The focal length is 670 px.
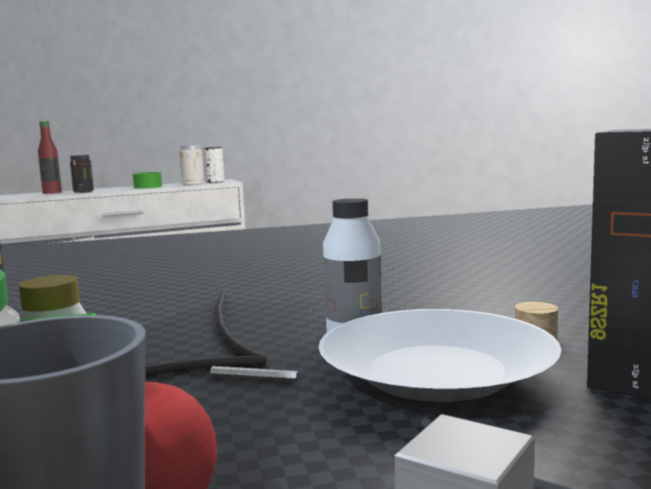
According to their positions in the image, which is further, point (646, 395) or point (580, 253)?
point (580, 253)

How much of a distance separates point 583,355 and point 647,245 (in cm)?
12.6

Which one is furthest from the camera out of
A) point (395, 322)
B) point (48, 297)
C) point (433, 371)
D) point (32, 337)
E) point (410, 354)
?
point (395, 322)

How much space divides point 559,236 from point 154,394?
805 millimetres

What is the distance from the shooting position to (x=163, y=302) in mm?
703

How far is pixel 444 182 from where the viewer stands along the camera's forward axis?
9.618ft

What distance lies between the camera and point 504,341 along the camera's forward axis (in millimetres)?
504

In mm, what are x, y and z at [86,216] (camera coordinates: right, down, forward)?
(-756, -89, 2113)

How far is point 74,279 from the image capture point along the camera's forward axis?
370mm

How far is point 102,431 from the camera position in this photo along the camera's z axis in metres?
0.206

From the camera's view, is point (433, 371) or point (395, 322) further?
point (395, 322)

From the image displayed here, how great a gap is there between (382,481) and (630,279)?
0.667 ft

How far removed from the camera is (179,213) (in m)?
2.213

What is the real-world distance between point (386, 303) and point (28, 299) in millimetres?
381

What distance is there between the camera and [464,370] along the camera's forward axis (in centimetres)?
47.1

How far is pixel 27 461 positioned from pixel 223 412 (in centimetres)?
23.6

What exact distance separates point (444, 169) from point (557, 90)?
55.6 centimetres

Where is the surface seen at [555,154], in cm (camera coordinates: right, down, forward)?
(93.7, -36.7, 272.1)

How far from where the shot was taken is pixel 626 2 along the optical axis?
2.518 m

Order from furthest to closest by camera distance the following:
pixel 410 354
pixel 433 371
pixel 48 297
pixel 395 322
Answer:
1. pixel 395 322
2. pixel 410 354
3. pixel 433 371
4. pixel 48 297

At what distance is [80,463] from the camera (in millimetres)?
203

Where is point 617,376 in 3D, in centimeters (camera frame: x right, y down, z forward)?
(18.8, 8.5, 43.0)
